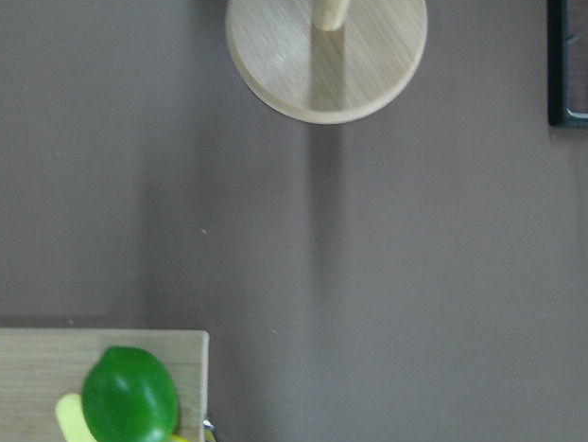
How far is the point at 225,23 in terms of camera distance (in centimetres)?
33.4

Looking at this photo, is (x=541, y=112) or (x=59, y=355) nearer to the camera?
(x=59, y=355)

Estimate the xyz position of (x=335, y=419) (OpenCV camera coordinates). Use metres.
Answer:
(0.031, 0.148, 0.326)

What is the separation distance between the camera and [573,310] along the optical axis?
33.2 centimetres

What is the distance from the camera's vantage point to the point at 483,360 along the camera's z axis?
12.97 inches

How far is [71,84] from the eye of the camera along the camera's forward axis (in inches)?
13.00

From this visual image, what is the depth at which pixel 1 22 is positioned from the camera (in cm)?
33.1

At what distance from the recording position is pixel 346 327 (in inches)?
12.92

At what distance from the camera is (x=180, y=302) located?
0.326m

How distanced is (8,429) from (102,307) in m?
0.102

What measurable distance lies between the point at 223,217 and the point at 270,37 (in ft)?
0.453

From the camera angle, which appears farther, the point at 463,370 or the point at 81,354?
the point at 463,370

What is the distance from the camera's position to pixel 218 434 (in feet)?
1.059

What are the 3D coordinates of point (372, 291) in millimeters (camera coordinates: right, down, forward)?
(59, 53, 330)

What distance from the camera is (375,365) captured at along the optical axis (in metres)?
0.328

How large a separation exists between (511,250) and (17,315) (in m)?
0.374

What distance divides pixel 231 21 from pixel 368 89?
11.4 cm

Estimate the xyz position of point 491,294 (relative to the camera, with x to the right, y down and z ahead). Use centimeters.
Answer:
(14.9, 5.6, 33.1)

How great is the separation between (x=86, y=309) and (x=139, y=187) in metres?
0.098

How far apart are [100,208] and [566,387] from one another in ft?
1.234
